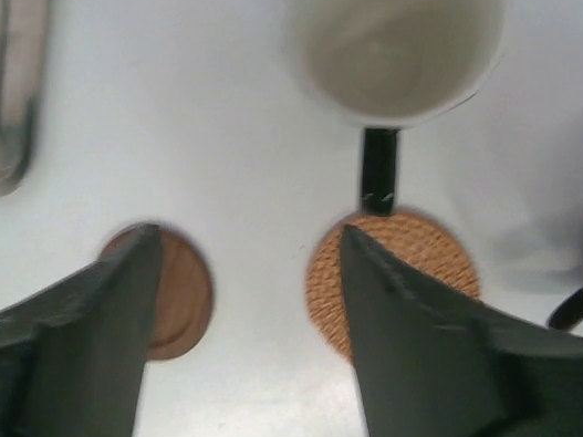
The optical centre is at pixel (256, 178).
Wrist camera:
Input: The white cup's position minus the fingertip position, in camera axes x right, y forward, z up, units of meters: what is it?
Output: (0.082, 0.122, 0.108)
